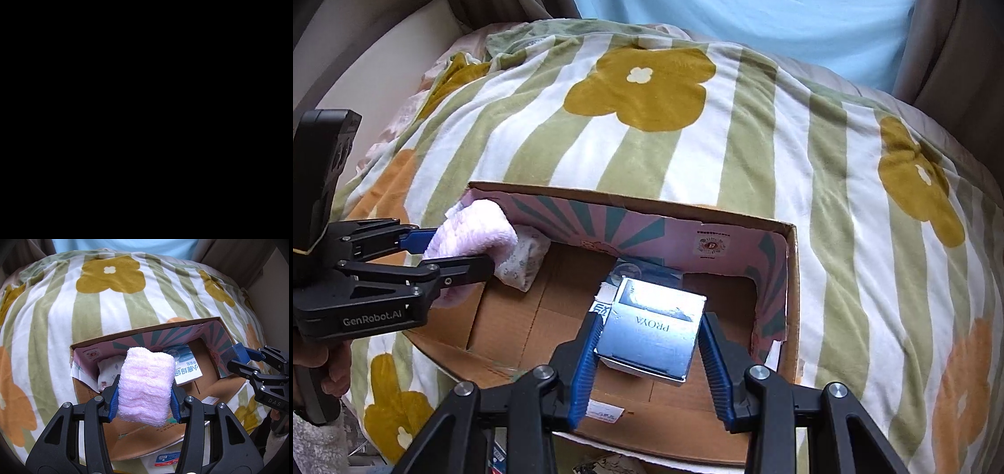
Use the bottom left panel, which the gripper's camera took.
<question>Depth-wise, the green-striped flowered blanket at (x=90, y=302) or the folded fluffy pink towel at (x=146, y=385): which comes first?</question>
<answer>the folded fluffy pink towel</answer>
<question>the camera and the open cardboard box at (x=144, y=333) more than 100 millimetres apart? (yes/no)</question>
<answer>yes</answer>
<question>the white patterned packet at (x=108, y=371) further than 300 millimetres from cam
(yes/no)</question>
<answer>no</answer>
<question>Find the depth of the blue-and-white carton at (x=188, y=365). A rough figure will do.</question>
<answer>221 millimetres</answer>
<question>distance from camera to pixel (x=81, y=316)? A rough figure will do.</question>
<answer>217 millimetres</answer>
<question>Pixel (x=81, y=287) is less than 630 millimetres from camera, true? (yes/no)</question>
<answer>yes</answer>
